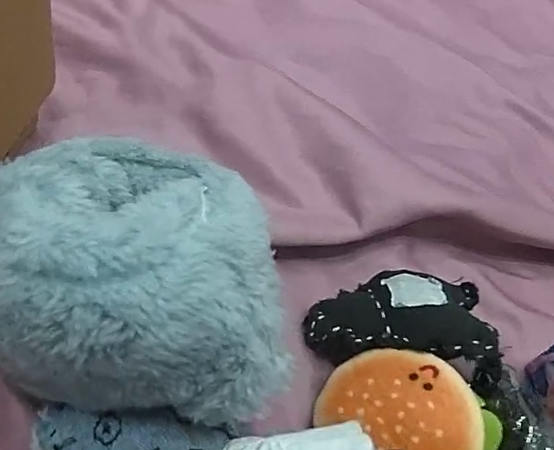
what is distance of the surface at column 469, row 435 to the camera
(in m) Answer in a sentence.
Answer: The surface at column 469, row 435 lies at roughly 0.159 meters from the camera.
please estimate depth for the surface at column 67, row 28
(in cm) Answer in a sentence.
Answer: From where the picture was taken, the surface at column 67, row 28 is about 28.5 centimeters away.
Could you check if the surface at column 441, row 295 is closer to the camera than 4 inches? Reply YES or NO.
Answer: NO
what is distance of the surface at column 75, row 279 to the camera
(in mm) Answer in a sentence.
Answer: The range from the camera to the surface at column 75, row 279 is 129 millimeters.
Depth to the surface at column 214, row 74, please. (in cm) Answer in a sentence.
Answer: The distance from the camera to the surface at column 214, row 74 is 27.6 centimeters.
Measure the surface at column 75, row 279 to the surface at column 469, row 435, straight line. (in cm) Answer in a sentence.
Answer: The estimated distance from the surface at column 469, row 435 to the surface at column 75, row 279 is 11.6 centimeters.
